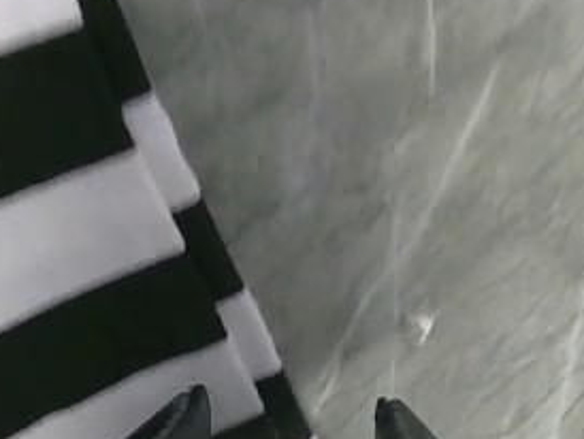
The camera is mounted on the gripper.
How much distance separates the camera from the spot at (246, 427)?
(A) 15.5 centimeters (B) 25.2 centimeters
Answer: A
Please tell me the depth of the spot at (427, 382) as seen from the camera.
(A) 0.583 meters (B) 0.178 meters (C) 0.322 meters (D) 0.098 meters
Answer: B
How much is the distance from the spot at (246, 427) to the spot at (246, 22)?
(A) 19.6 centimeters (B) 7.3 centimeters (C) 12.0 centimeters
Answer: B
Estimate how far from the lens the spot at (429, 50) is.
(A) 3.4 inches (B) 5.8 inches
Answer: B
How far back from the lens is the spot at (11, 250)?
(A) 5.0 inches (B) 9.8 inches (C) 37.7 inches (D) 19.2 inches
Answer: A
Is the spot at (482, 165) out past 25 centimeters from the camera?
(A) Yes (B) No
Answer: B
